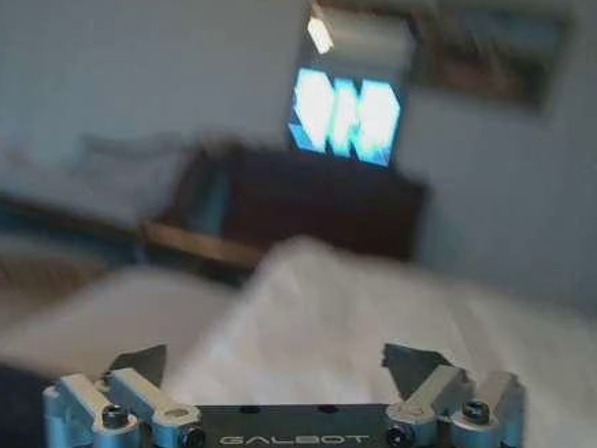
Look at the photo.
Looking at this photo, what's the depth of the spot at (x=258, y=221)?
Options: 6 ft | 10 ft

10 ft

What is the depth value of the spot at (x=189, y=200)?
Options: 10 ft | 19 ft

10 ft

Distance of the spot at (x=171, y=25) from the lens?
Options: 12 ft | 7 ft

12 ft

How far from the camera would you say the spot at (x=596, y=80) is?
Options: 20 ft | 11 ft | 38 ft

11 ft

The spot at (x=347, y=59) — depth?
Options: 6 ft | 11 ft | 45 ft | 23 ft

11 ft

